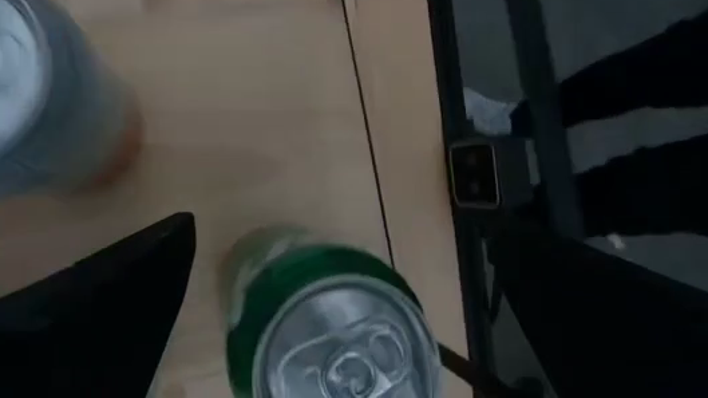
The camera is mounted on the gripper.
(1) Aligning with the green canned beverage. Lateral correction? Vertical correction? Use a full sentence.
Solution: For the TCP to aim directly at the green canned beverage, the required in-plane correction is 4 mm left and 28 mm down.
